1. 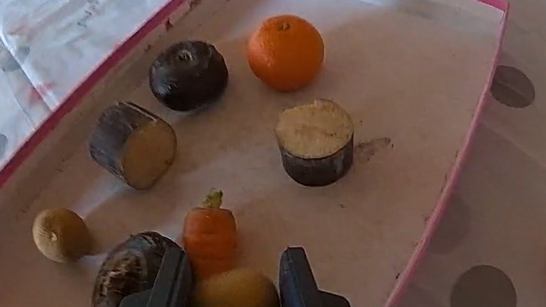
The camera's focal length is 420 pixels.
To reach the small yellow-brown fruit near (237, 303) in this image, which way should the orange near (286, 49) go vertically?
Down.
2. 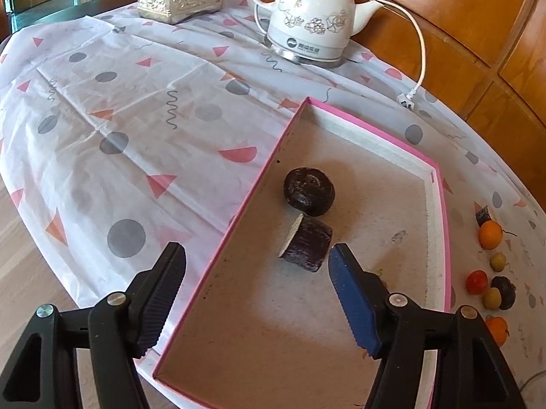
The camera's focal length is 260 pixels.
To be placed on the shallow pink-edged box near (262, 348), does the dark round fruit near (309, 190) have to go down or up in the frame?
Down.
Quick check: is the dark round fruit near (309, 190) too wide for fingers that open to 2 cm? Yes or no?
Yes.
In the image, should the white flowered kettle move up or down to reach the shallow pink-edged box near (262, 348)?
Down.
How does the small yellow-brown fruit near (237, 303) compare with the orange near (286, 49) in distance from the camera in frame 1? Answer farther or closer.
Closer.
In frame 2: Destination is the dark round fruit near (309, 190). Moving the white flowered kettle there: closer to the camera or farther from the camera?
Closer.
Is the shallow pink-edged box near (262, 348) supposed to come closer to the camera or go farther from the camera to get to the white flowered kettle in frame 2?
Farther.
